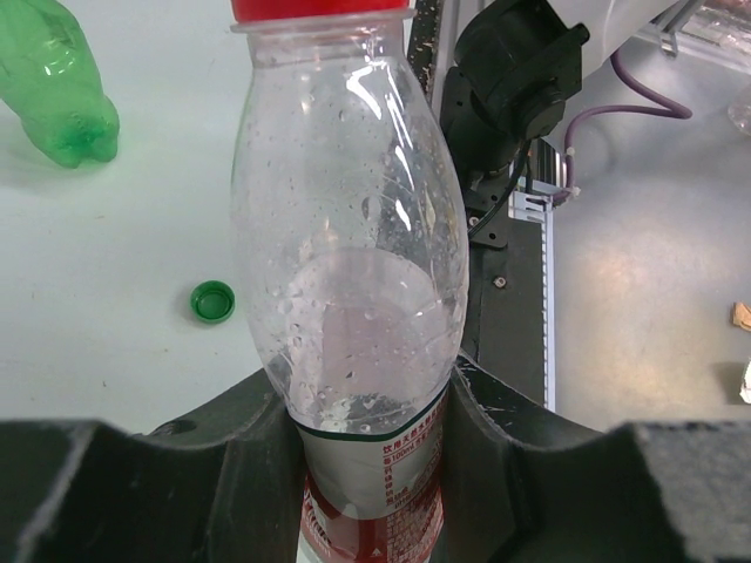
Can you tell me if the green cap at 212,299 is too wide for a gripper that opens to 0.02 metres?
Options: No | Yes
Yes
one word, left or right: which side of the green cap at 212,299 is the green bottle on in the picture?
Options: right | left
left
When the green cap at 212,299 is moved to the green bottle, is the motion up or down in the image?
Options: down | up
up
